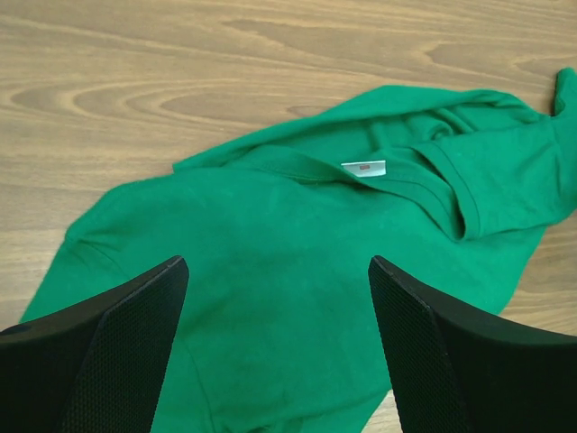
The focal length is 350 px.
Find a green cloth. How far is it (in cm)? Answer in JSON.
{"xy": [277, 230], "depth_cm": 23.6}
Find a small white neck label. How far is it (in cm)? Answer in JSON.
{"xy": [370, 169], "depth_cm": 25.9}
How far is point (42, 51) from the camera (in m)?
0.241
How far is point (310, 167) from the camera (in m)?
0.254
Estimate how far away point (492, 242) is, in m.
0.283
